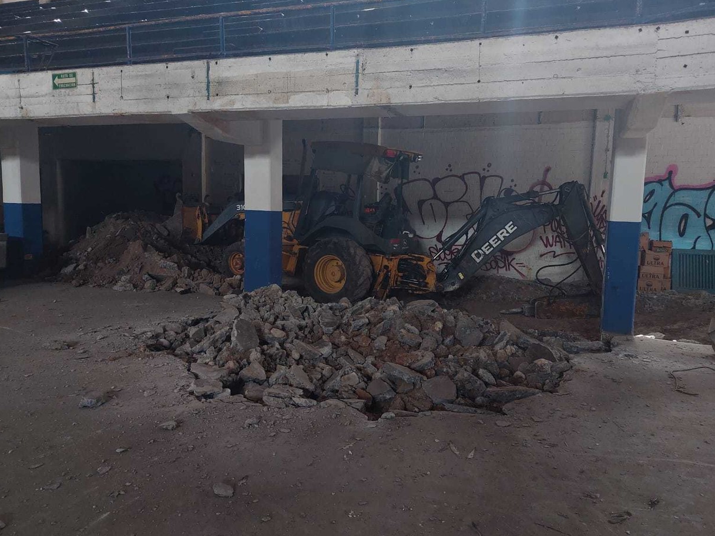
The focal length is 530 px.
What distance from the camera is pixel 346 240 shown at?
9.15m

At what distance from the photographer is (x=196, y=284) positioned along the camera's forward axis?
32.8ft

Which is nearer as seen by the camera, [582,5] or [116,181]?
[582,5]

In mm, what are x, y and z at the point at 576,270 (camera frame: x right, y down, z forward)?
(4585, 62, 11001)

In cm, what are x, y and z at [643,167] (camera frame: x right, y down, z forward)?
(372, -132, 683)

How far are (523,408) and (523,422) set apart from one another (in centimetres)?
28

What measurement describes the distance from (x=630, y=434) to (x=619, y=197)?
12.4 feet

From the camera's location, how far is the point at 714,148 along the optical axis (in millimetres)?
10227

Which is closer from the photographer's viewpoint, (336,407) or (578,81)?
(336,407)

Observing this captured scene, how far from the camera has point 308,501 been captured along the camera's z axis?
3.27 m

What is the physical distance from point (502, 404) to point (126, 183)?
609 inches

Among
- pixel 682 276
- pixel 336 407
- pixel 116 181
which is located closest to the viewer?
pixel 336 407

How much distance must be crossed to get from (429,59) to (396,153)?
278 cm

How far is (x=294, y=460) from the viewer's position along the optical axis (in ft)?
12.3

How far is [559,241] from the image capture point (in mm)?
11039

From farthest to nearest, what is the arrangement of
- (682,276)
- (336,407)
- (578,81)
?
1. (682,276)
2. (578,81)
3. (336,407)

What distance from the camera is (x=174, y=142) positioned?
48.4ft

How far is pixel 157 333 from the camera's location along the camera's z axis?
21.8 feet

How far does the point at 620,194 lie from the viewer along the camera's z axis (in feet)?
22.8

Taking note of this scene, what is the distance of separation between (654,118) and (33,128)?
36.8ft

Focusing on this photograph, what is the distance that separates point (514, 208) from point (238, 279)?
5.23m

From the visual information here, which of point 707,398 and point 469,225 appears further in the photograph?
point 469,225

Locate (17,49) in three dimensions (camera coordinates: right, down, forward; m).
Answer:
(-6.97, -4.49, 10.93)
